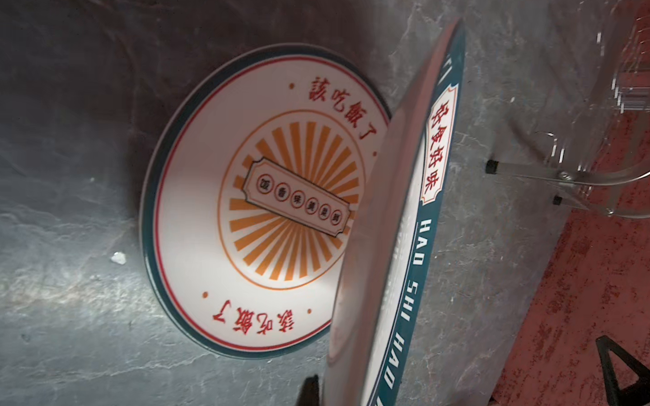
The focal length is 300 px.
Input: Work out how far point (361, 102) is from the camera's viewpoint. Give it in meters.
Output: 0.200 meters
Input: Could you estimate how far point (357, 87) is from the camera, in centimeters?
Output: 19.4 centimeters
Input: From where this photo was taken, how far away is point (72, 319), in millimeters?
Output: 146 millimeters
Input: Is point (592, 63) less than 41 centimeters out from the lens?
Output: no
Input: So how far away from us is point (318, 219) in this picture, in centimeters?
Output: 21.1 centimeters
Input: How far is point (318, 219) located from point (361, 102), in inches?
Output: 3.1 inches
